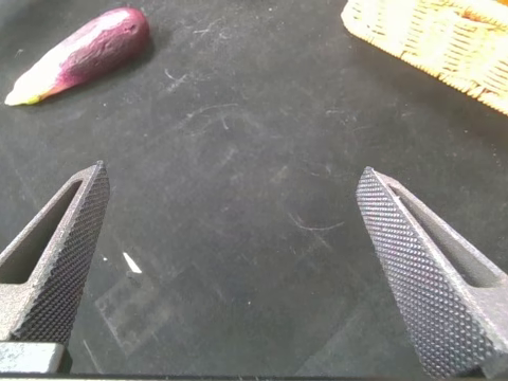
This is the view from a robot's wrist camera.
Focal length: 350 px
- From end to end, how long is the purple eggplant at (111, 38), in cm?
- 17.1 centimetres
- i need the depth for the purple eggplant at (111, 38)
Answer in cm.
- 32.0 centimetres
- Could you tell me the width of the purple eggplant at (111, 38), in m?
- 0.042 metres
